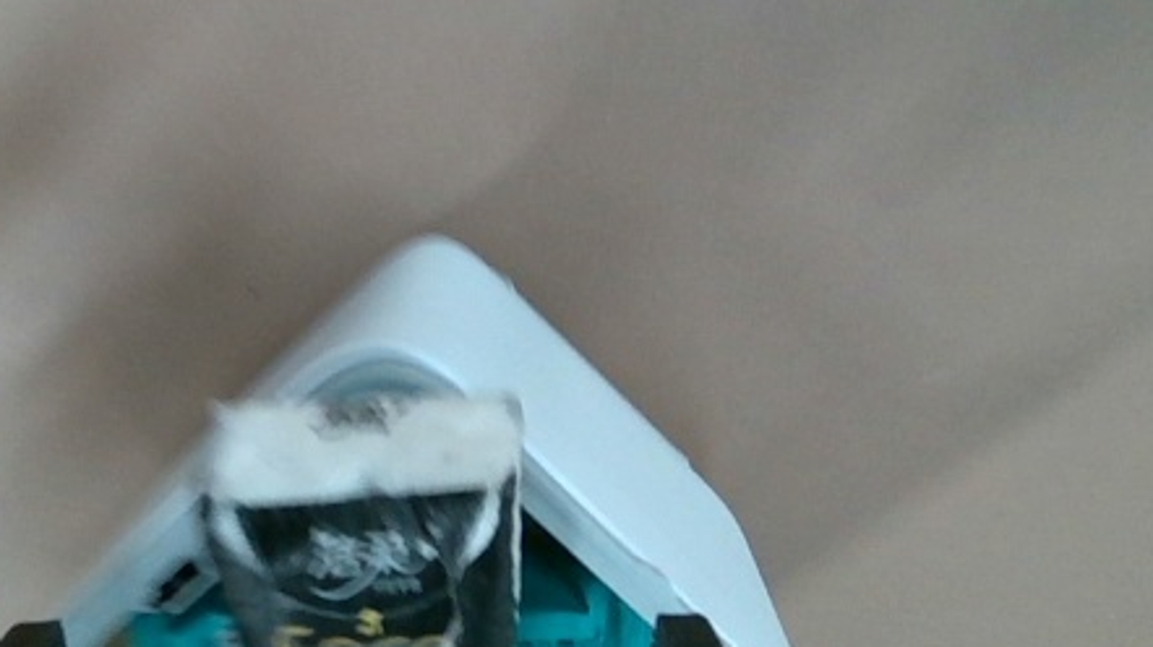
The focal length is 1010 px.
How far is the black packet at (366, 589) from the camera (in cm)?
16.5
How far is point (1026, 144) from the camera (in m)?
0.279
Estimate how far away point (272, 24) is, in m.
0.289
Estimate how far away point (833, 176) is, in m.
0.286
